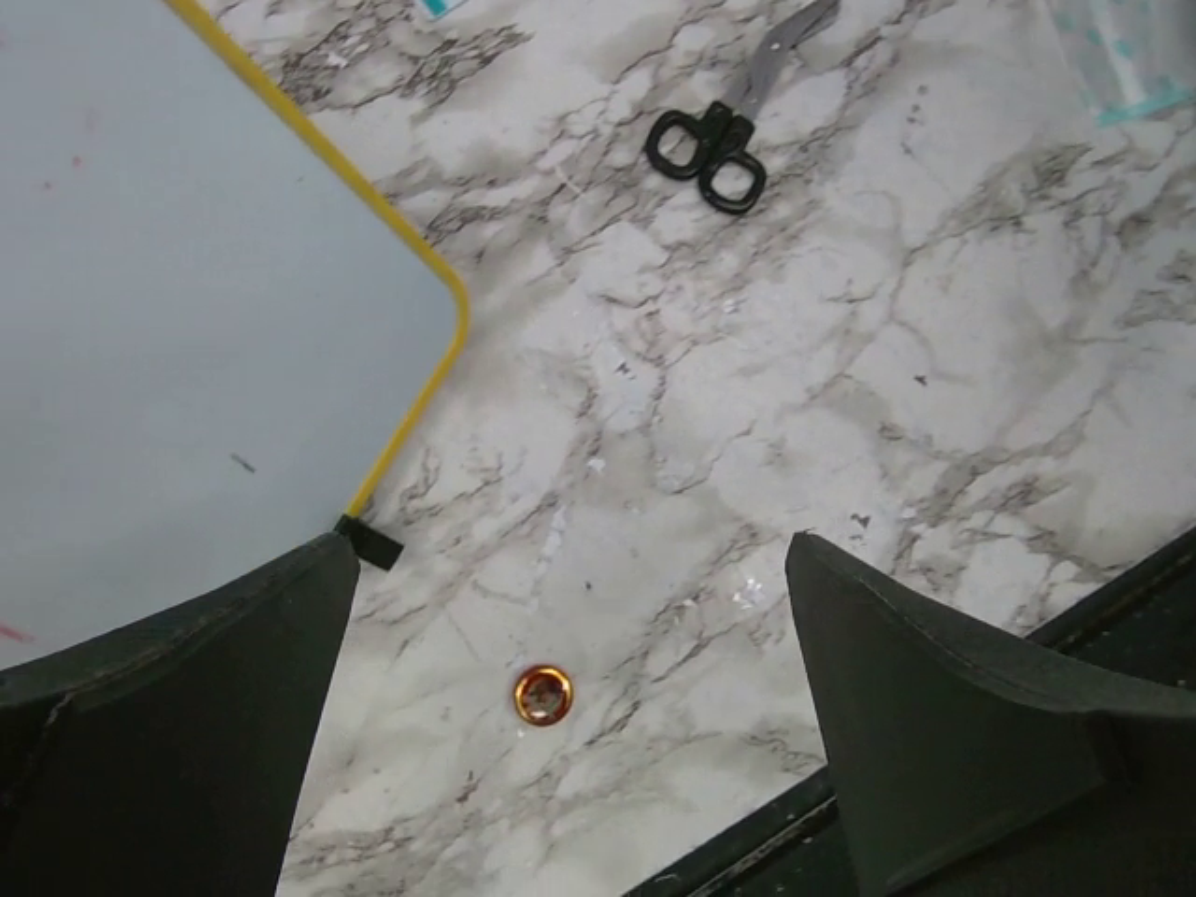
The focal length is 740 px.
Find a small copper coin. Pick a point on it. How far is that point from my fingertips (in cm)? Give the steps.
Where the fingertips would meet: pixel (570, 550), depth ~ 14.9 cm
Small copper coin: pixel (542, 690), depth ~ 31.9 cm
Forward = object depth - fingertip depth = 31.9 - 14.9 = 17.0 cm
Right of the fingertips ~ -2.0 cm
Down from the fingertips ~ 8.3 cm
Distance = sqrt(forward**2 + right**2 + down**2) = sqrt(17.0**2 + (-2.0)**2 + 8.3**2) = 19.0 cm
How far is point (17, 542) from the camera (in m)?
0.203
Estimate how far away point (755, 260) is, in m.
0.360
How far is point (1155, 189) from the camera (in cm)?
40.1
